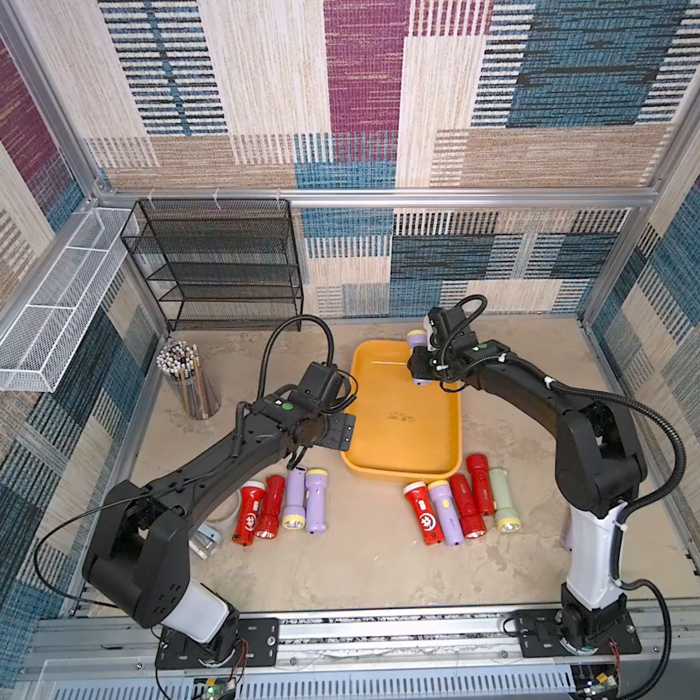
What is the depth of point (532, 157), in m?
0.918
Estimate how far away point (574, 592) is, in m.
0.657
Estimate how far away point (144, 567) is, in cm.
43.0
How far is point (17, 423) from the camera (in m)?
0.738
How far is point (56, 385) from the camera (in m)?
0.679
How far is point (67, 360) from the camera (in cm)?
71.2
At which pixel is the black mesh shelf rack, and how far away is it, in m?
(213, 265), 1.114 m
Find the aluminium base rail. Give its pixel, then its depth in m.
(686, 662), 0.767 m
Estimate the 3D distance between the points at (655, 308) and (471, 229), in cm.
44.6
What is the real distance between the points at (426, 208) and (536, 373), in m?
0.540
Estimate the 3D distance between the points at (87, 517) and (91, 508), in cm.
1.9
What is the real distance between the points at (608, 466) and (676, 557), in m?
0.488
